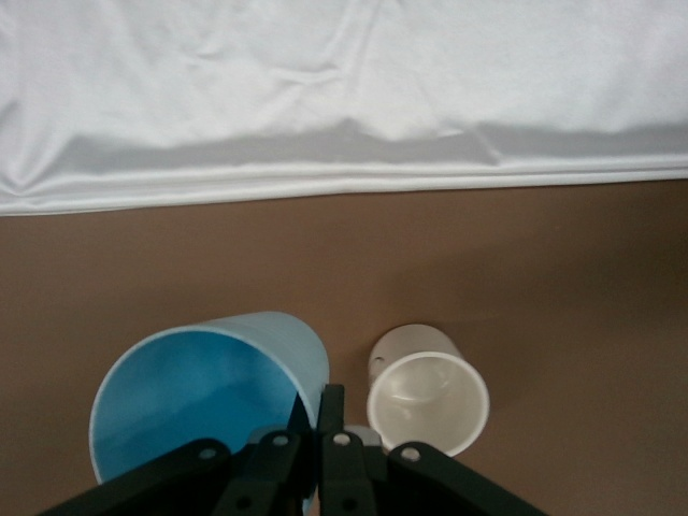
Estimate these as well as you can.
Comparing the blue cup at (203,391) and the white mug at (428,398), the more distant object is the white mug.
Measured from the camera, the point at (611,487) sits behind the point at (157,17) by 2.6 inches.
The camera sees the point at (550,99) at a depth of 14.0 inches.
The estimated depth of the point at (516,412) from the camera is 16.1 inches.
The photo places the point at (333,239) at a depth of 15.2 inches.
Measured from the camera, the point at (535,353) is 15.7 inches away.
